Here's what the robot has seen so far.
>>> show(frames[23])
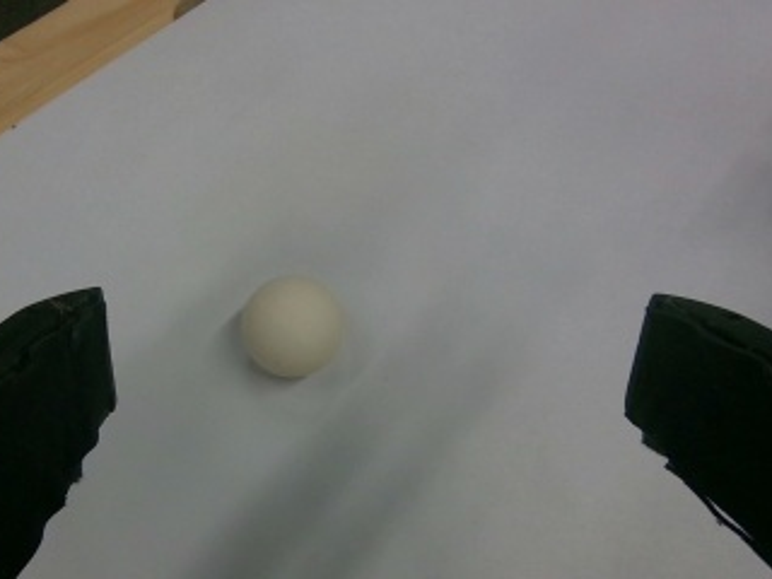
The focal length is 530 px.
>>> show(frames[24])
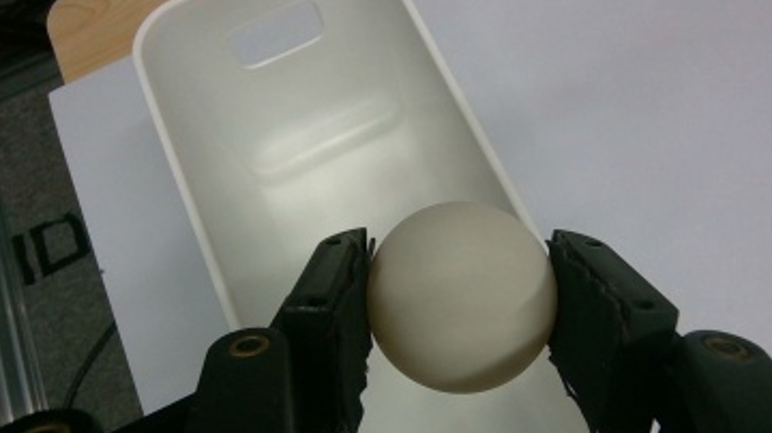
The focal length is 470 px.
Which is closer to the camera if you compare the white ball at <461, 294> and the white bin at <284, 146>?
white ball
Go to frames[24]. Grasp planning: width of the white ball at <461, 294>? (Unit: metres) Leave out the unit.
0.038
